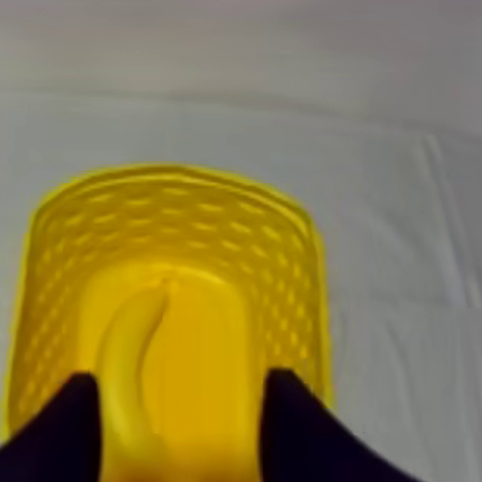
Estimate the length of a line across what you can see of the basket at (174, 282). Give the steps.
Physical size ≈ 17.3 cm
Edges: (14, 332), (329, 360)
Size in pixels = sqrt((329 - 14)^2 + (360 - 332)^2) = 316 px
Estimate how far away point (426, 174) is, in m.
0.529
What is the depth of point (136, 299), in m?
0.438
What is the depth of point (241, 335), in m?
0.436
